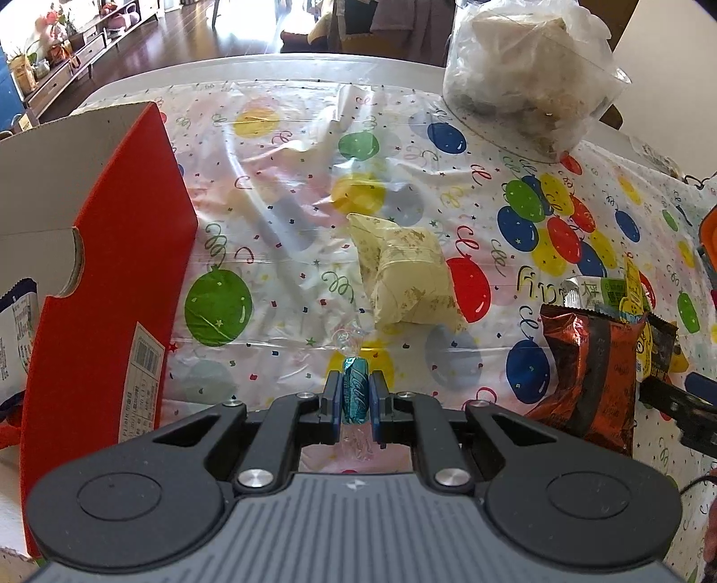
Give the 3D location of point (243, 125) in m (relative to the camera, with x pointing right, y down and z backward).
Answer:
(-0.107, -0.168, -0.280)

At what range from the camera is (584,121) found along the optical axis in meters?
0.264

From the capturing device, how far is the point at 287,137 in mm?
276

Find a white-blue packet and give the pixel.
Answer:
[16,332]

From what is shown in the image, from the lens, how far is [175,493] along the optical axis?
1.99 inches

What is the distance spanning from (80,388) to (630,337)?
281mm

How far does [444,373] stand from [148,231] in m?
0.186

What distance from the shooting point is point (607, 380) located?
0.149m

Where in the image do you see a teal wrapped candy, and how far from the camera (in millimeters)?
(355, 389), 129 millimeters

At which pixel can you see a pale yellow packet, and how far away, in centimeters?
(406, 274), 16.6 centimeters

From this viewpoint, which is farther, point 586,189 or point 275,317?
point 586,189

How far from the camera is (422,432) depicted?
0.078m

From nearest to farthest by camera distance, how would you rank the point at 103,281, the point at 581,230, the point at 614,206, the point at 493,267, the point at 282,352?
the point at 103,281
the point at 282,352
the point at 493,267
the point at 581,230
the point at 614,206

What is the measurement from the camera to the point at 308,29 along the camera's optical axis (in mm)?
1761

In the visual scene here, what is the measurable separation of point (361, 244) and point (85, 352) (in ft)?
0.468

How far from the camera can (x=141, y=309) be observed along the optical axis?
146mm

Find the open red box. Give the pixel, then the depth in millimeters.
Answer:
[112,287], 119 millimeters

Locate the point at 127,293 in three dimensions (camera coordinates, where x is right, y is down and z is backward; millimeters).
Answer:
(-107, -3, -132)

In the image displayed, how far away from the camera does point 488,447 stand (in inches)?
2.83

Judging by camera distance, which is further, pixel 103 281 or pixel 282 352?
pixel 282 352

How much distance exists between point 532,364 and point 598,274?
135 mm
